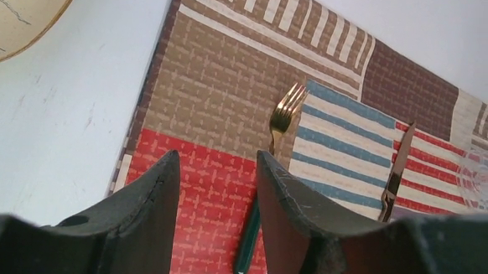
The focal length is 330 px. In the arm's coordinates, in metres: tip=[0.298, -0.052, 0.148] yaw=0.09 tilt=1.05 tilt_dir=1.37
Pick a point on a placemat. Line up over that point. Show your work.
Placemat: at (245, 36)
Spot straight below the gripper: (146, 157)
Error right in the picture ≈ 0.097 m
Error up in the picture ≈ 0.117 m
Picture right, in the arm's axes = (cos(yaw), sin(yaw)) = (cos(0.09), sin(0.09)) = (0.996, 0.090)
Picture up, in the arm's axes = (-sin(yaw), cos(yaw)) = (-0.090, 0.996)
Move = error right · picture right + error up · picture up = 0.097 · (0.996, 0.090) + 0.117 · (-0.090, 0.996) = (0.086, 0.125) m
Goal = tip + move = (0.298, -0.052) + (0.086, 0.125) = (0.384, 0.073) m
Length of the move = √(0.086² + 0.125²) = 0.152 m
Lined up before moving (within 0.02 m)? 0.152 ≥ 0.02, so no
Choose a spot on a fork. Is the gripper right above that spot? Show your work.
Fork: at (288, 107)
Spot straight below the gripper: (146, 157)
Error right in the picture ≈ 0.145 m
Error up in the picture ≈ 0.048 m
Picture right, in the arm's axes = (cos(yaw), sin(yaw)) = (cos(0.09), sin(0.09)) = (0.996, 0.090)
Picture up, in the arm's axes = (-sin(yaw), cos(yaw)) = (-0.090, 0.996)
Move = error right · picture right + error up · picture up = 0.145 · (0.996, 0.090) + 0.048 · (-0.090, 0.996) = (0.140, 0.061) m
Goal = tip + move = (0.298, -0.052) + (0.140, 0.061) = (0.438, 0.009) m
Length of the move = √(0.140² + 0.061²) = 0.153 m
Lined up (within 0.02 m)? 0.153 ≥ 0.02, so no
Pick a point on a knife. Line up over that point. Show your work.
Knife: at (393, 181)
Spot straight below the gripper: (146, 157)
Error right in the picture ≈ 0.306 m
Error up in the picture ≈ -0.036 m
Picture right, in the arm's axes = (cos(yaw), sin(yaw)) = (cos(0.09), sin(0.09)) = (0.996, 0.090)
Picture up, in the arm's axes = (-sin(yaw), cos(yaw)) = (-0.090, 0.996)
Move = error right · picture right + error up · picture up = 0.306 · (0.996, 0.090) + (-0.036) · (-0.090, 0.996) = (0.308, -0.008) m
Goal = tip + move = (0.298, -0.052) + (0.308, -0.008) = (0.606, -0.060) m
Length of the move = √(0.308² + (-0.008)²) = 0.308 m
Lined up before moving (within 0.02 m)? 0.308 ≥ 0.02, so no
